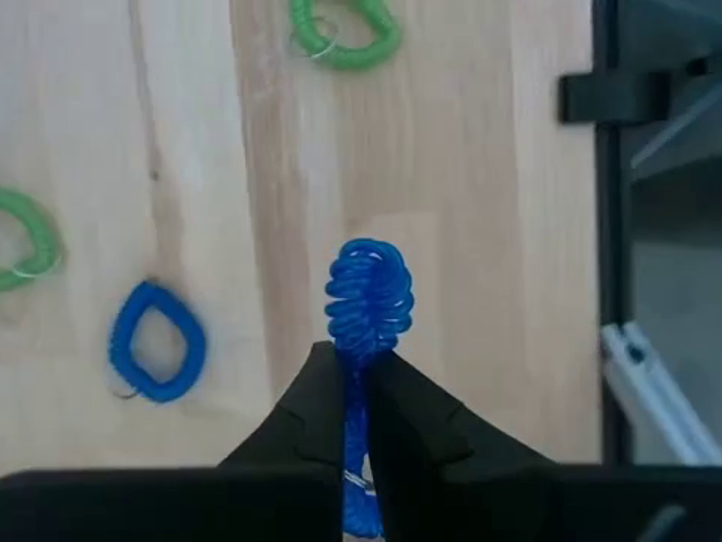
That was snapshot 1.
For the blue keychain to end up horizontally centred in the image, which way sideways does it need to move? Right
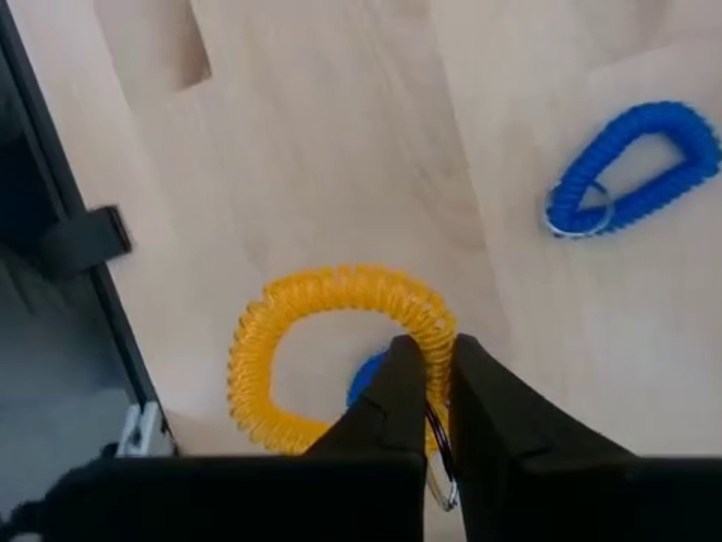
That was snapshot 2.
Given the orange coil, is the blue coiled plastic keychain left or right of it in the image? Right
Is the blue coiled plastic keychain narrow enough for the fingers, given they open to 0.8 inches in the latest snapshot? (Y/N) N
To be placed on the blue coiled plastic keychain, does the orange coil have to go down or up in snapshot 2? Up
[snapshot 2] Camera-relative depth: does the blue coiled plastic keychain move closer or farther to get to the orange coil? Closer
